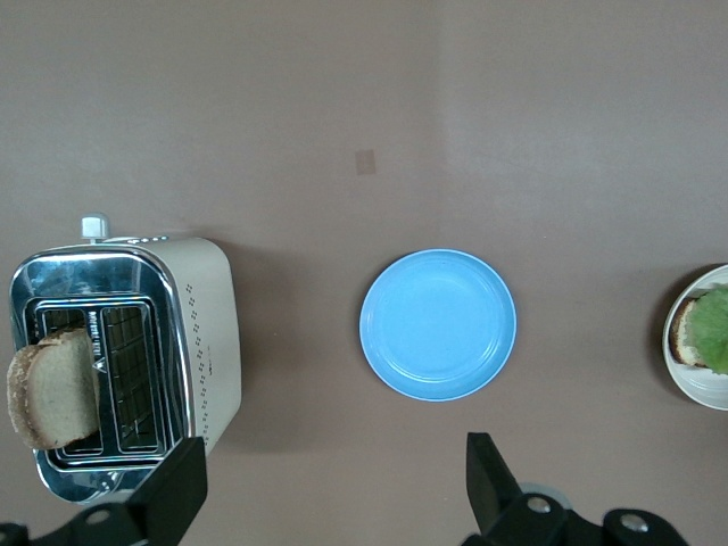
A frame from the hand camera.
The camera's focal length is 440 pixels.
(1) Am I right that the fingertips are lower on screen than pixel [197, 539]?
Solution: No.
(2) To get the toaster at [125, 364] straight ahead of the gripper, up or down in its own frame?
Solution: Shift down.
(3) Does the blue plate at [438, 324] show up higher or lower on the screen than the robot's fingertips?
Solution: The blue plate at [438, 324] is higher in the image.
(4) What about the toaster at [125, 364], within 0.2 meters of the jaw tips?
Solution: No
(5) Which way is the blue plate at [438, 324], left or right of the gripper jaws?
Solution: Pretty sure it's right.
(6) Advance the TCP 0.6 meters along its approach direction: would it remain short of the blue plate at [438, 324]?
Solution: No
